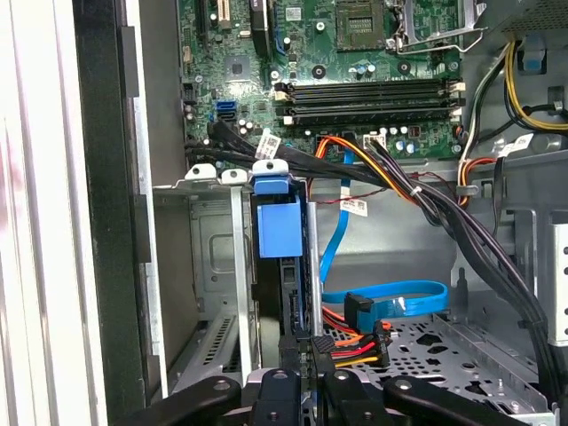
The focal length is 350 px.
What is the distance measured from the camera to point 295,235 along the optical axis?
0.570 feet

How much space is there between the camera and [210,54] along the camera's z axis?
30.7cm

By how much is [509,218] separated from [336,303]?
147 mm

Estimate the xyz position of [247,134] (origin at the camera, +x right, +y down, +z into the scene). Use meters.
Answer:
(-0.030, -0.072, 0.309)

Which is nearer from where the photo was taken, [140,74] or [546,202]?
[140,74]

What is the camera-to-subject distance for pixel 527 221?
0.238 meters

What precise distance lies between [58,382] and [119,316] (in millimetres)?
260

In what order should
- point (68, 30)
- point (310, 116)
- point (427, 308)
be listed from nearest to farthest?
point (427, 308), point (310, 116), point (68, 30)

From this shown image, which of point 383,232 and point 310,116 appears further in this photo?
point 383,232

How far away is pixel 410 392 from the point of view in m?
0.100

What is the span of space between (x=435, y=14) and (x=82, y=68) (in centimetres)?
29.0

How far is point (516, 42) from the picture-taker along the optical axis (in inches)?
11.57

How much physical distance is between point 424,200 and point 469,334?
13.3 centimetres

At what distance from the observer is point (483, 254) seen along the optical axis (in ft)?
0.702

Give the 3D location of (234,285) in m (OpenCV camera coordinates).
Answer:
(-0.044, 0.064, 0.330)

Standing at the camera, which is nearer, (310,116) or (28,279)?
(310,116)

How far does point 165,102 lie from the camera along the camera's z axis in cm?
25.1

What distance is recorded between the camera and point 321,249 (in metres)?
0.332

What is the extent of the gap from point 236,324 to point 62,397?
0.201m

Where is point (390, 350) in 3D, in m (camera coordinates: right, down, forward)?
(0.085, 0.104, 0.273)

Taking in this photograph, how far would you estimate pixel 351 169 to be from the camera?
10.18 inches

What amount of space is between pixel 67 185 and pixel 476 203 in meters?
0.365

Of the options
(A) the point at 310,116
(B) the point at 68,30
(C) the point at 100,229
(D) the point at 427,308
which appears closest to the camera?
(C) the point at 100,229
